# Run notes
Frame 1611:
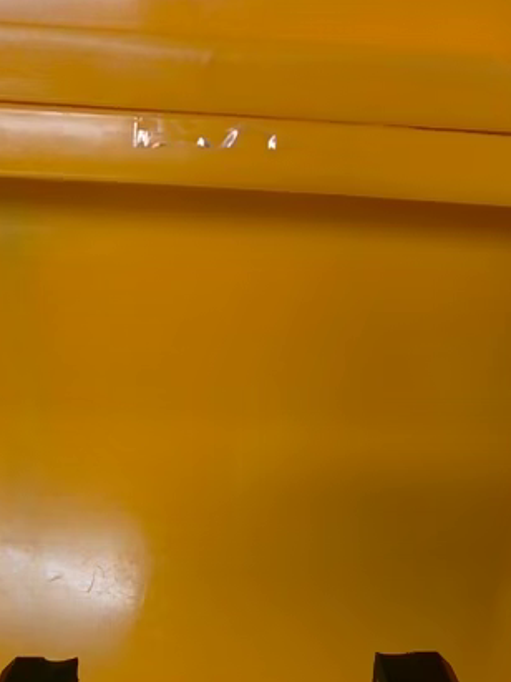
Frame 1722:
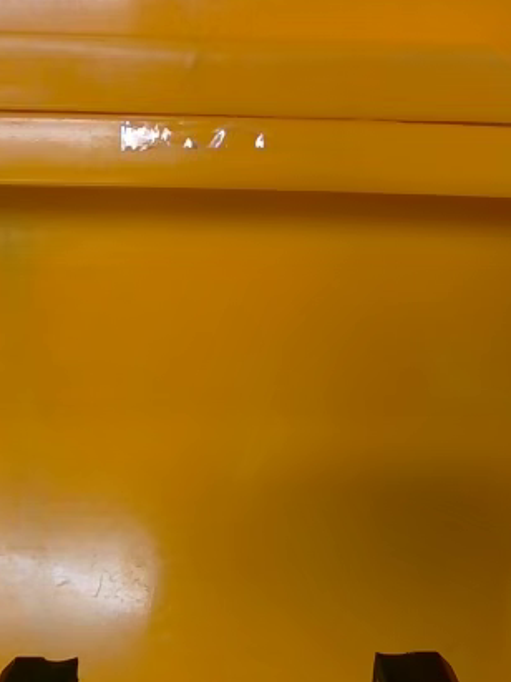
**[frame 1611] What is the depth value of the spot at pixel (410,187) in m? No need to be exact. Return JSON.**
{"answer_m": 0.15}

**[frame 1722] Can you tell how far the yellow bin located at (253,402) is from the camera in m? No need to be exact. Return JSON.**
{"answer_m": 0.23}

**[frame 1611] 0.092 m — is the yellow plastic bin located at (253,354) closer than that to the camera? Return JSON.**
{"answer": false}

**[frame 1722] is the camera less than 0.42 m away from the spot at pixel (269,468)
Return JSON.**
{"answer": true}

